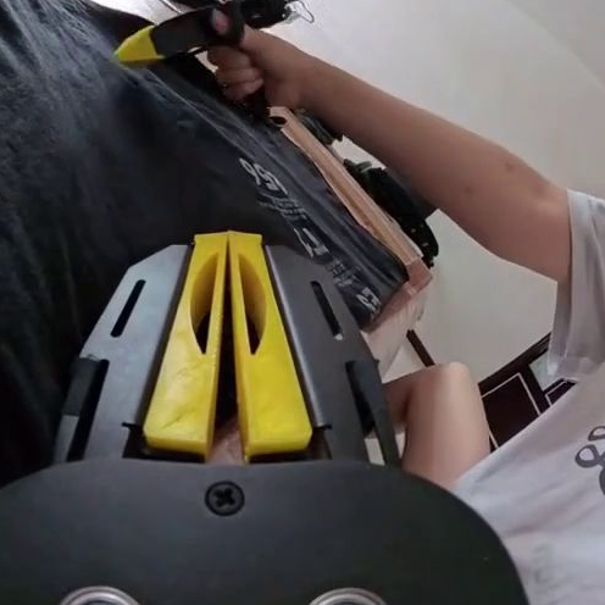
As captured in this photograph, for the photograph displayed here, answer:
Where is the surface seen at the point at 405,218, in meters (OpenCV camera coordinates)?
(0.448, -0.339, 1.430)

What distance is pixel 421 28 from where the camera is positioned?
2.45 metres

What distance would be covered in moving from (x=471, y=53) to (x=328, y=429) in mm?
3433

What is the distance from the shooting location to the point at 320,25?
281.4 centimetres

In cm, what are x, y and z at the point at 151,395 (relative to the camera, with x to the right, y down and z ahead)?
(-3.2, 2.1, 7.0)

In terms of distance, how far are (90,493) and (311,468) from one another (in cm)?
3.8

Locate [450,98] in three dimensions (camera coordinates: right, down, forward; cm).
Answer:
(136.6, -165.6, 253.1)

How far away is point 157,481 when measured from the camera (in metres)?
0.05

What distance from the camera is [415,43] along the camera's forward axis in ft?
8.25

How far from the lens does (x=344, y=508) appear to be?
5.4 cm

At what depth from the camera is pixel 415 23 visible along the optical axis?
8.068 feet

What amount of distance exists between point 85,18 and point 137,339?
16.55 inches

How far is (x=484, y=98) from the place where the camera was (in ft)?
7.87

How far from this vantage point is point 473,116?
2.49 meters

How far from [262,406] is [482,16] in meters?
3.62

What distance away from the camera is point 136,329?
0.263 feet

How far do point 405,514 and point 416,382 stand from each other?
85.0cm

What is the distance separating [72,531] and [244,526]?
0.03 m
